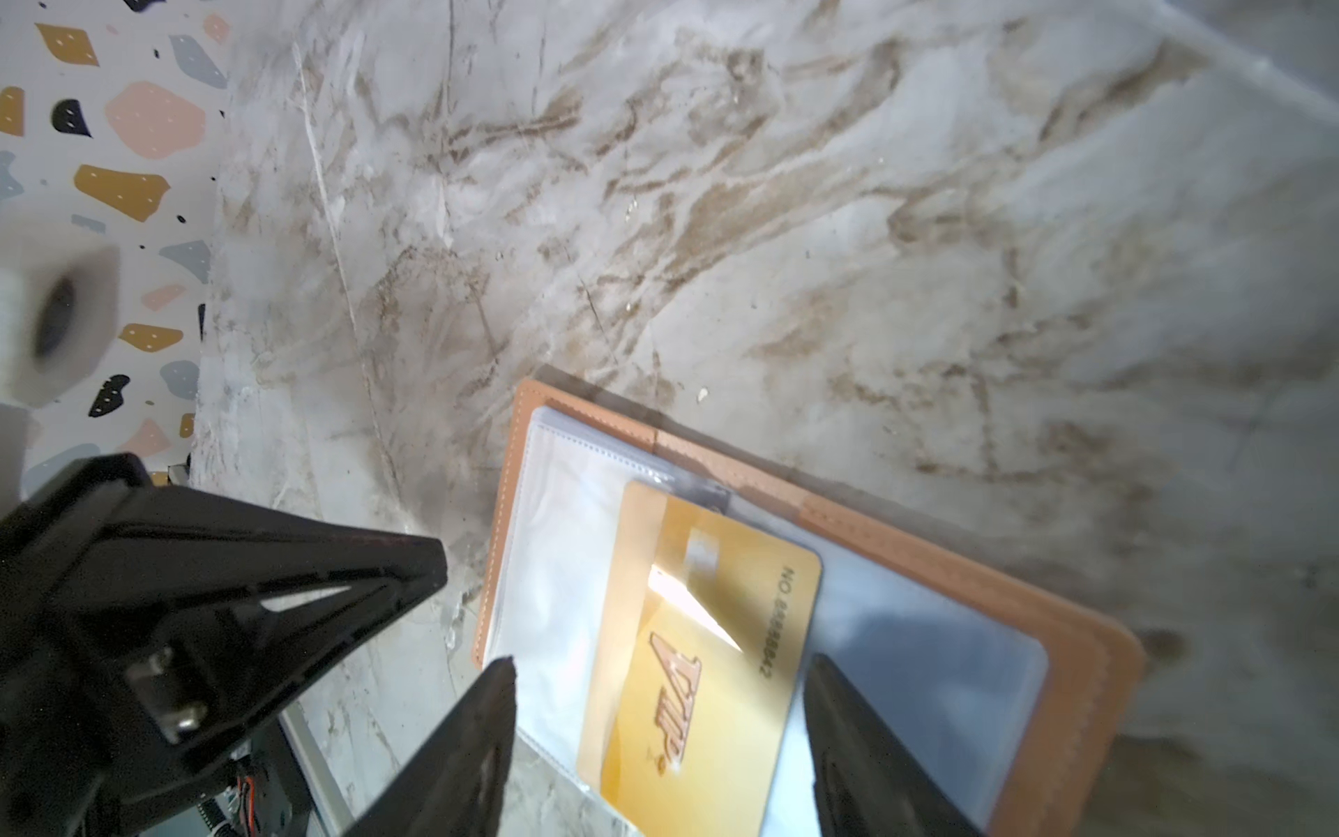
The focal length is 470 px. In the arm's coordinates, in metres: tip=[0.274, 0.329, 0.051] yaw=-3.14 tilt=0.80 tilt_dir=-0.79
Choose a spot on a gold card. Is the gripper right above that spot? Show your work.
Gold card: pixel (708, 600)
Where the gripper would land: (724, 642)
Gap right in the image ≈ -0.004 m
Gap up in the image ≈ 0.009 m
Image right, in the arm's axes = (cos(yaw), sin(yaw)) = (cos(-3.14), sin(-3.14)) = (-1.000, -0.002)
Image up, in the arm's axes = (-sin(yaw), cos(yaw)) = (0.002, -1.000)
Move = gap right · image right + gap up · image up = -0.004 · (-1.000, -0.002) + 0.009 · (0.002, -1.000) = (0.004, -0.009) m
Target = tip + move = (0.274, 0.329) + (0.004, -0.009) = (0.278, 0.320) m
Distance to move = √(0.004² + (-0.009)²) = 0.010 m
Lined up (within 0.02 m)? 0.010 < 0.02, so yes
